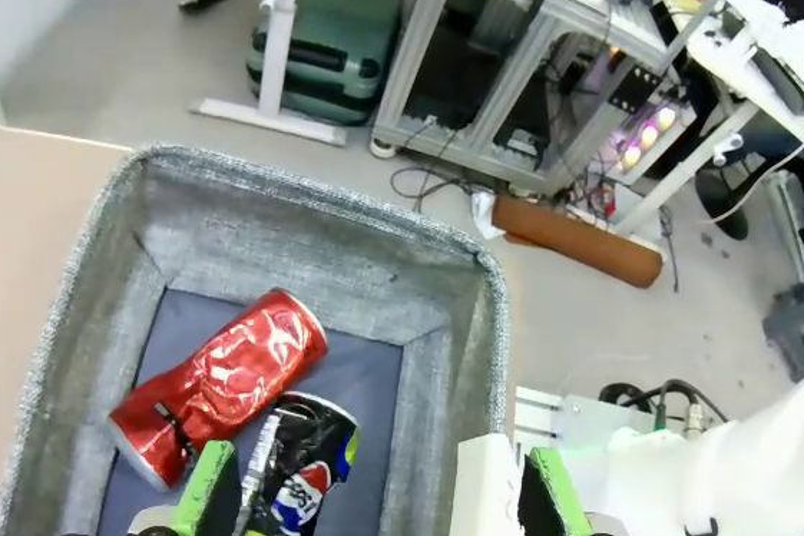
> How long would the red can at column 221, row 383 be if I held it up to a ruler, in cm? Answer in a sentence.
The longest measurement of the red can at column 221, row 383 is around 12.4 centimeters.
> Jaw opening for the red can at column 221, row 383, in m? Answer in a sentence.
Edge to edge, the red can at column 221, row 383 spans 0.047 meters.
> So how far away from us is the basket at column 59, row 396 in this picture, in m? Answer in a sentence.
Looking through the camera, the basket at column 59, row 396 is about 0.228 meters away.
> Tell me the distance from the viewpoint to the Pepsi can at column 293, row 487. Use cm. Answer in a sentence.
From the viewpoint of this photo, the Pepsi can at column 293, row 487 is 25.9 centimeters away.
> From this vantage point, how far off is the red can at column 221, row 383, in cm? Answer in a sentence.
In this image, the depth of the red can at column 221, row 383 is roughly 26.6 centimeters.
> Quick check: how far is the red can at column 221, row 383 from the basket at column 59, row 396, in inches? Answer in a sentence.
The real-world distance between the red can at column 221, row 383 and the basket at column 59, row 396 is approximately 3.3 inches.
